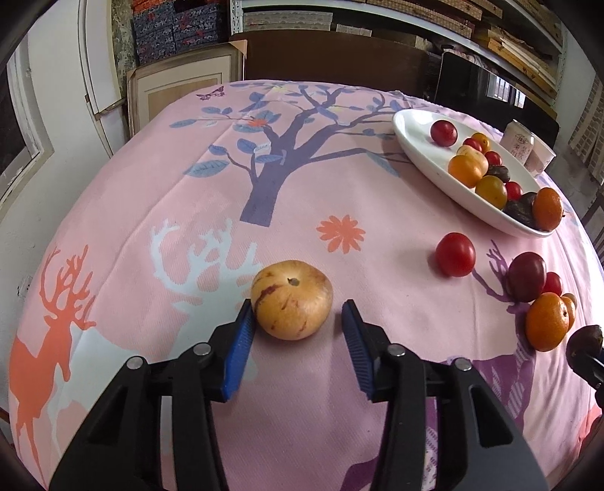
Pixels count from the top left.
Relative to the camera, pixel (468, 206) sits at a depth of 6.4 in.
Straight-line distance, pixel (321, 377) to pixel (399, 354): 1.9 in.
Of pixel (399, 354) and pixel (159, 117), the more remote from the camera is pixel (159, 117).
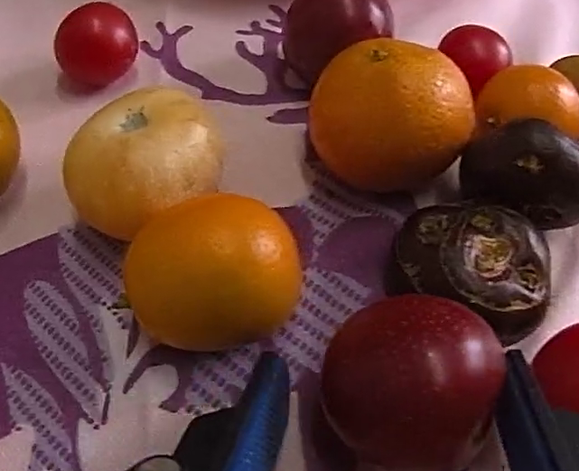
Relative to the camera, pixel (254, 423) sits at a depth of 3.8 in.
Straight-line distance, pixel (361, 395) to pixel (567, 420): 1.5 in.
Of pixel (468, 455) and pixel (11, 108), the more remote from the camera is pixel (11, 108).
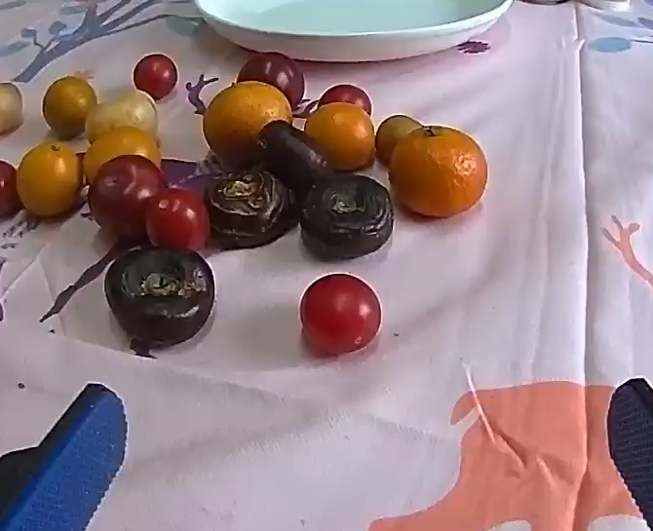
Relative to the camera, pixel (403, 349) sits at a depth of 8.7 in.
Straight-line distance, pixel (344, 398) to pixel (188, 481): 2.4 in.
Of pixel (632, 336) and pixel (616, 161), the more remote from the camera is pixel (616, 161).
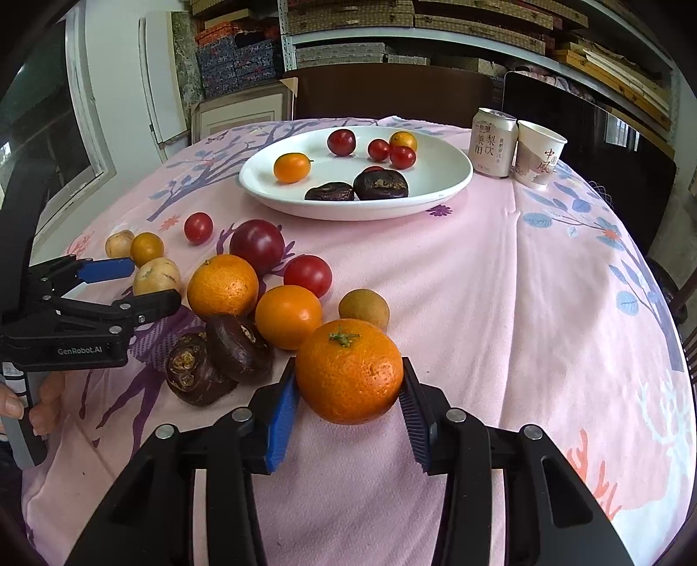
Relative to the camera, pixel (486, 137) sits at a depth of 10.4 in.
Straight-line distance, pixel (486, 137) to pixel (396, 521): 15.0 in.
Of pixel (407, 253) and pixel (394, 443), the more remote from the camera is pixel (407, 253).
